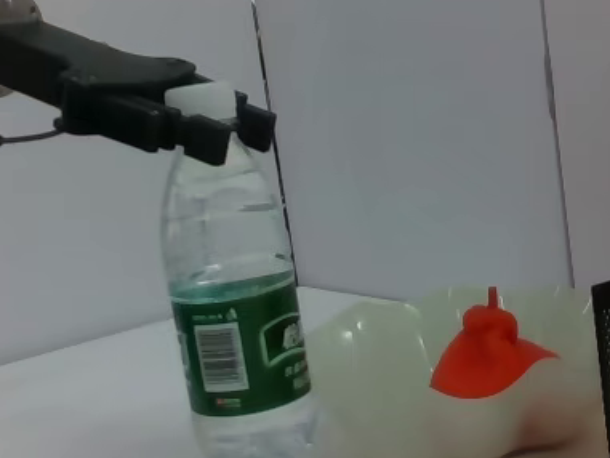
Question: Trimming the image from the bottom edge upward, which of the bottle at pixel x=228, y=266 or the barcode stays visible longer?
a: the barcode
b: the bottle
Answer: b

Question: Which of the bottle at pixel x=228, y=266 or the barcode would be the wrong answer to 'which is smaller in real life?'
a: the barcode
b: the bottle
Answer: b

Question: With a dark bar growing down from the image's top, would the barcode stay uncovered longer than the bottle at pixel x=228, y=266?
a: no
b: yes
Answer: b

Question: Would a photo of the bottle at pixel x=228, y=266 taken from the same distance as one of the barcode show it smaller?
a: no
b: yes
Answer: a

